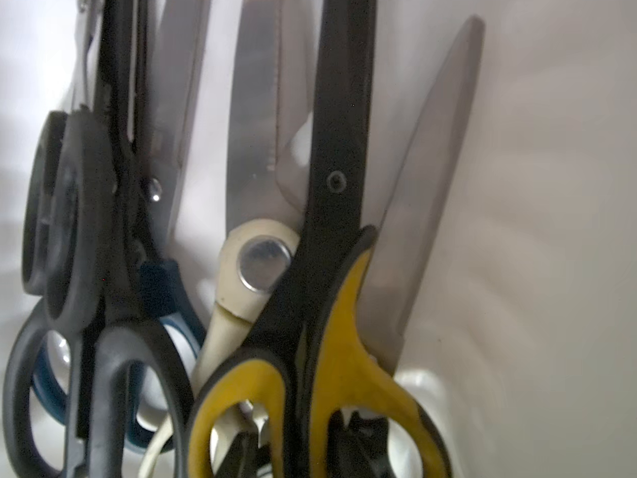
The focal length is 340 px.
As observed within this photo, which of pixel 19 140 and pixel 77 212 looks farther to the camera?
pixel 19 140

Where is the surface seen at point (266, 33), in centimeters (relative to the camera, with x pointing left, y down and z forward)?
(1.4, -5.0, 9.1)

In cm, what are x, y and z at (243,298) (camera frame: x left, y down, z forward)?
(2.1, 1.5, 9.3)

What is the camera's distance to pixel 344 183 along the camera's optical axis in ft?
0.270

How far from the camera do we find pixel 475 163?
95mm

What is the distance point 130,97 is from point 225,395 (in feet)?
0.249

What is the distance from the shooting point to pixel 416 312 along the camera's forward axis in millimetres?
106

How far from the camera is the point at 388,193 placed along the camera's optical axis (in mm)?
99

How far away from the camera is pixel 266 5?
0.090 meters

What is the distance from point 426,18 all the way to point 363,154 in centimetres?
3.6

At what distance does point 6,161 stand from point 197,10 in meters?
0.074

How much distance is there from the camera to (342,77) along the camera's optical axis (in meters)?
0.082

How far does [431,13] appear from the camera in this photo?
0.088 meters

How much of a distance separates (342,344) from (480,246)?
0.048m

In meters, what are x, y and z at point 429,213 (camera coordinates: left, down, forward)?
(-0.030, -0.006, 0.096)

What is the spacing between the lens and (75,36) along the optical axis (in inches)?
3.64

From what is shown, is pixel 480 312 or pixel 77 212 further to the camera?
pixel 480 312

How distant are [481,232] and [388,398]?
0.049 metres

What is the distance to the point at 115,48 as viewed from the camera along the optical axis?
88 millimetres

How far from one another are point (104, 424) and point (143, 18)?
4.33 inches
